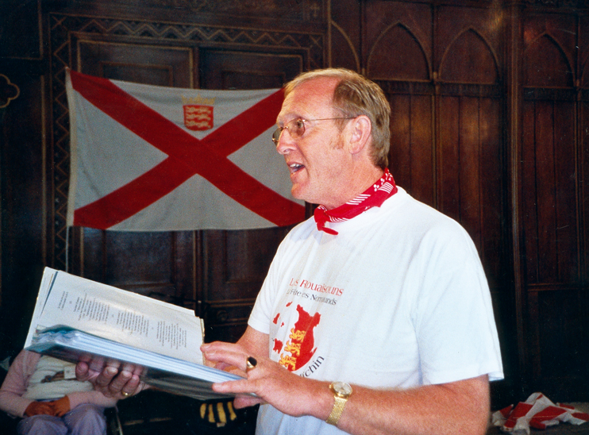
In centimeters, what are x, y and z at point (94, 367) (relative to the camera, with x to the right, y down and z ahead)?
(-39, 29, 85)

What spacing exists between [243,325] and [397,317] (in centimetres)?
257

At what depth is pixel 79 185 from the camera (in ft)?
9.53

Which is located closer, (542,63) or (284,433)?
(284,433)

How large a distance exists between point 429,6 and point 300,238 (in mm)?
3117

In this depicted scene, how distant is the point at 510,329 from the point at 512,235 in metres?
0.79

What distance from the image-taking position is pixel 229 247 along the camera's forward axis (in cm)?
337

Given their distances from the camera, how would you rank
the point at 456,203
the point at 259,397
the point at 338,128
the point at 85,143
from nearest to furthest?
the point at 259,397, the point at 338,128, the point at 85,143, the point at 456,203

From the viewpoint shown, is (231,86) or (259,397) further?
(231,86)

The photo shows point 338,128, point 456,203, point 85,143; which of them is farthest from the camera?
point 456,203

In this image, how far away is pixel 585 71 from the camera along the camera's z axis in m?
3.80

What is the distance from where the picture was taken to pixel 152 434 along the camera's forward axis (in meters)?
3.05

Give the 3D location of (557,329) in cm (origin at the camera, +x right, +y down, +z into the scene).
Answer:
(227, 96, 376)

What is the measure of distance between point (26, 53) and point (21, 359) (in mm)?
1986

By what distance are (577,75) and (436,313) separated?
390 cm

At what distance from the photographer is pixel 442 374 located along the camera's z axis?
2.78 ft

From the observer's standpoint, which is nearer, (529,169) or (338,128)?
(338,128)

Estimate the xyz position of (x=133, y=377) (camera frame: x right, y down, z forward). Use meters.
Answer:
(-0.32, 0.32, 0.87)

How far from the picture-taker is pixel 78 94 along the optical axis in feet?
9.54

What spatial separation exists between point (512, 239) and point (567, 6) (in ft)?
6.77

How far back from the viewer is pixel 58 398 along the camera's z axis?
2.39 meters

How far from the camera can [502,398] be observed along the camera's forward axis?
356 centimetres

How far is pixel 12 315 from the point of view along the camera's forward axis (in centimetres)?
290
